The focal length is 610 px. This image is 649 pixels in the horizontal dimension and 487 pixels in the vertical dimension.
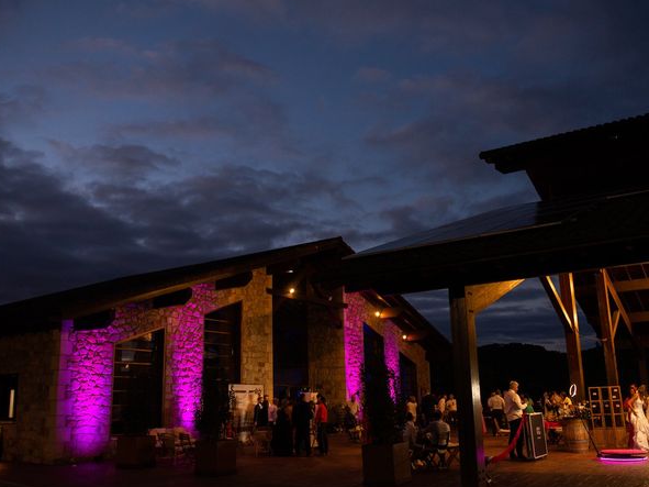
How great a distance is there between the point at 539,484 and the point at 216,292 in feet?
35.6

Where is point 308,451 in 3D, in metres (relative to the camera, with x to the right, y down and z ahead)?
(-0.36, 4.59, 13.41)

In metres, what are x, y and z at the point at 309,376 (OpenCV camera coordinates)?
(-0.54, 4.67, 21.29)

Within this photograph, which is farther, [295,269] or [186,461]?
[295,269]

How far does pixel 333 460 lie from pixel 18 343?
24.8ft

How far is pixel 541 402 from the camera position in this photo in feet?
59.3

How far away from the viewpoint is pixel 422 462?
1035cm

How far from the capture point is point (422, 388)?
25.5m

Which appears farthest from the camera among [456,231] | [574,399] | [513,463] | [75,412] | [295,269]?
[295,269]

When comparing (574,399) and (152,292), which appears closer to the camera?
(152,292)

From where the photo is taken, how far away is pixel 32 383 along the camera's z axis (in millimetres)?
13050

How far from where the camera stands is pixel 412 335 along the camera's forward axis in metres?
25.0

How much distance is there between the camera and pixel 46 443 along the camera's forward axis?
12.5m

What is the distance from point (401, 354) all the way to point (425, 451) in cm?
1483

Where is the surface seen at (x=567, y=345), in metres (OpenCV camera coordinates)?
(6.68, 2.81, 16.70)

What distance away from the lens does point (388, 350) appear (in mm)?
23623

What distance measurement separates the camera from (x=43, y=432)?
12593mm

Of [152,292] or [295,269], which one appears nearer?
[152,292]

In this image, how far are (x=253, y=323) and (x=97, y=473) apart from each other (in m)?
7.51

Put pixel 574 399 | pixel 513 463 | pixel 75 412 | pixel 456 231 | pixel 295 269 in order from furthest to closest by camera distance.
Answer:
pixel 295 269 → pixel 574 399 → pixel 75 412 → pixel 513 463 → pixel 456 231

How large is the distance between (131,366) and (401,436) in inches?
313

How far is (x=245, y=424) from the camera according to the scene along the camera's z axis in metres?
16.9

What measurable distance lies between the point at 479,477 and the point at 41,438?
30.4 ft
